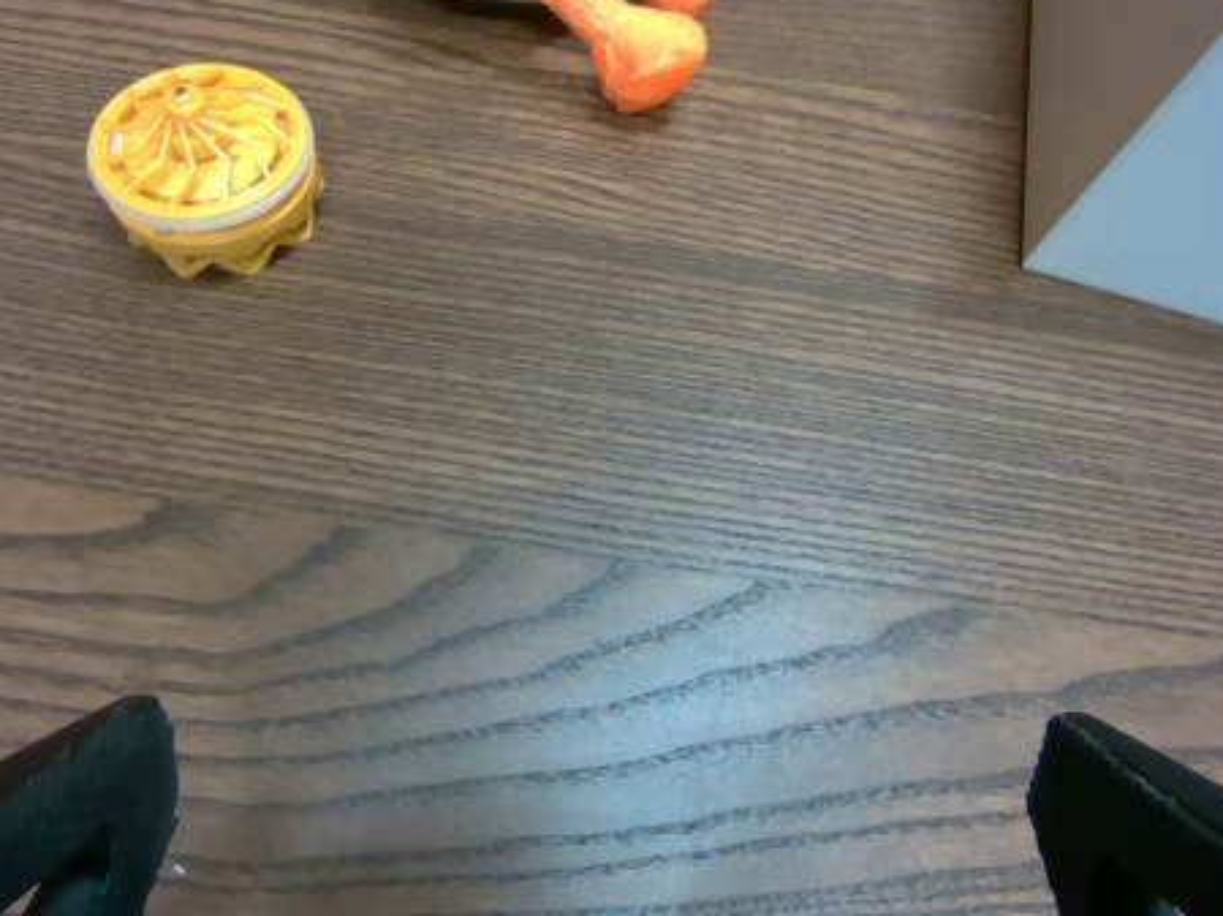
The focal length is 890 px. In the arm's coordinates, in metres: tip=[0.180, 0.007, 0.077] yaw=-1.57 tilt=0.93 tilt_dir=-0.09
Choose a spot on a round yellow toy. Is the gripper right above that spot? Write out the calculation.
Round yellow toy: at (205, 169)
Spot straight below the gripper: (548, 801)
Gap right in the image ≈ -0.086 m
Gap up in the image ≈ 0.130 m
Image right, in the arm's axes = (cos(yaw), sin(yaw)) = (cos(-1.57), sin(-1.57)) = (0.001, -1.000)
Image up, in the arm's axes = (-sin(yaw), cos(yaw)) = (1.000, 0.001)
Move = gap right · image right + gap up · image up = -0.086 · (0.001, -1.000) + 0.130 · (1.000, 0.001) = (0.130, 0.086) m
Target = tip + move = (0.180, 0.007) + (0.130, 0.086) = (0.310, 0.093) m
Distance to move = √(0.130² + 0.086²) = 0.156 m
Lined up (within 0.02 m)? 0.156 ≥ 0.02, so no
